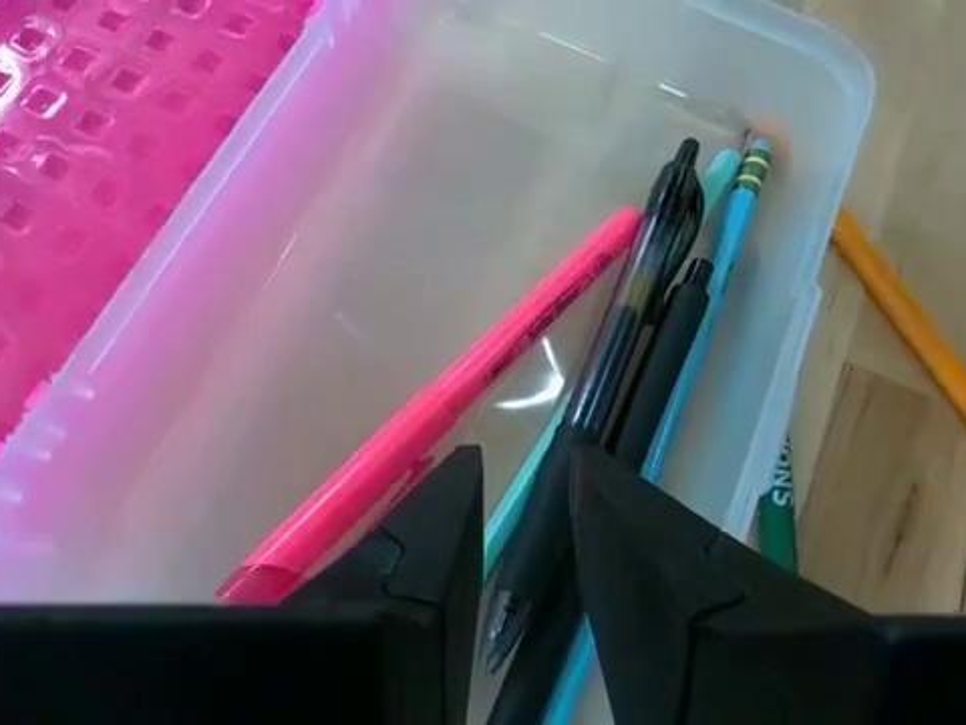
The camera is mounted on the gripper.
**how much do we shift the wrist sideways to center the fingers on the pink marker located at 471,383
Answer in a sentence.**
I need to move sideways to line up with the pink marker located at 471,383, and the move is 1.1 cm to the left.

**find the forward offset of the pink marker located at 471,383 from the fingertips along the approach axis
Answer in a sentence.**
The approach-axis offset between the TCP and the pink marker located at 471,383 is 4.9 cm.

